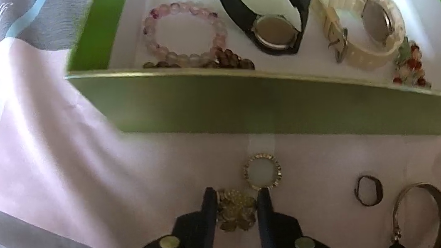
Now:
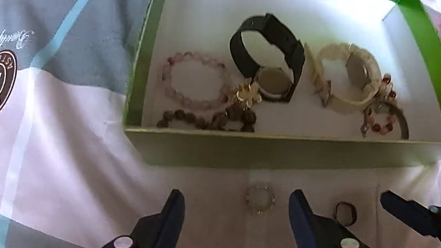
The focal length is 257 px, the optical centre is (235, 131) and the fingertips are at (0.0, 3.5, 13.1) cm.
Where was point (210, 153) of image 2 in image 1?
[194, 106]
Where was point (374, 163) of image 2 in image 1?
[400, 128]
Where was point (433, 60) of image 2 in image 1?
out of view
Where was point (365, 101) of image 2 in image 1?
[390, 53]
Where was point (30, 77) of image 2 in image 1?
[5, 48]
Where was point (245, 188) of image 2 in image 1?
[243, 159]
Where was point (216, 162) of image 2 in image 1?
[201, 125]
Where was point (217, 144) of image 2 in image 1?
[200, 90]
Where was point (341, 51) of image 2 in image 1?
out of view
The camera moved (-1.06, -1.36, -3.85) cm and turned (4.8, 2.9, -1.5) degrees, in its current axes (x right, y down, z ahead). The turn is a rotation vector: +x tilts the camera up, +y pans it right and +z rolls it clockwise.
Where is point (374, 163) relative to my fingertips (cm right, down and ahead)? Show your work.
Match in image 1: (400, 128)
Lens distortion: too large to triangulate
Depth ≈ 18.6 cm
Right of the camera ≈ 11.3 cm
Down from the camera ≈ 2.6 cm
Offset = (right, down, depth) − fingertips = (11.3, 2.6, 18.6) − (0.0, 3.5, 13.1) = (11.3, -0.9, 5.5) cm
Would closing now pinch that exact spot? no
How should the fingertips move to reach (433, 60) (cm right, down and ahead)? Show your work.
Match in image 1: out of view, so can't triangulate
Depth ≈ 20.8 cm
Right of the camera ≈ 21.5 cm
Down from the camera ≈ -7.7 cm
Offset = (right, down, depth) − fingertips = (21.5, -7.7, 20.8) − (0.0, 3.5, 13.1) = (21.5, -11.2, 7.7) cm
Would closing now pinch that exact spot? no
